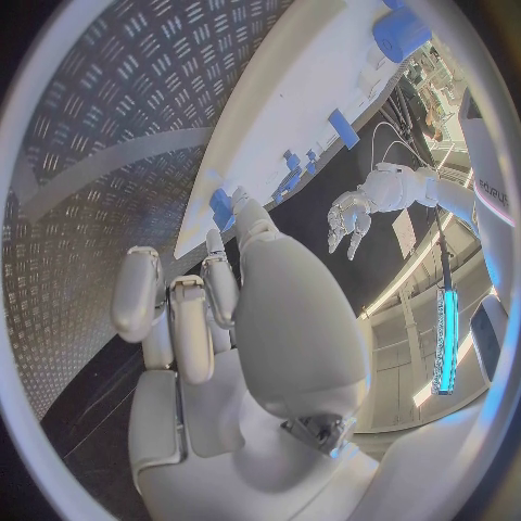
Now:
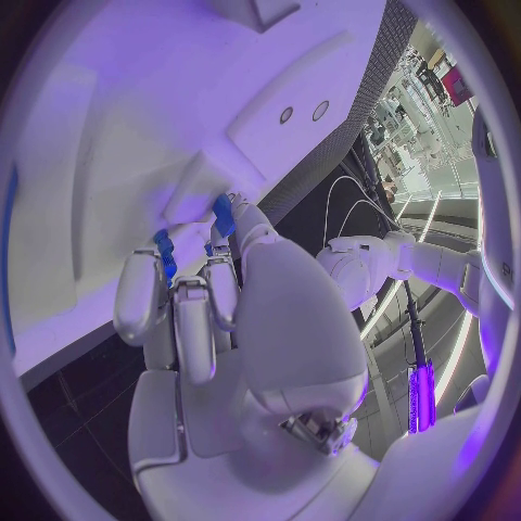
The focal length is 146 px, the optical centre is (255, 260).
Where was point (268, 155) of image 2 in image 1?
[349, 117]
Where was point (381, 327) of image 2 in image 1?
[419, 278]
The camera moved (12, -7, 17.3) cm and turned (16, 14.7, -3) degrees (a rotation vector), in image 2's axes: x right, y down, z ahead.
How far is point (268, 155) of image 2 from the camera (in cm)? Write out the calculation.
In image 1: (349, 117)
Lens distortion: too large to triangulate
Depth by eye ≈ 12.4 cm
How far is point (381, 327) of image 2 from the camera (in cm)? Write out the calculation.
In image 1: (419, 278)
Lens distortion: too large to triangulate
Depth by eye ≈ 248.7 cm
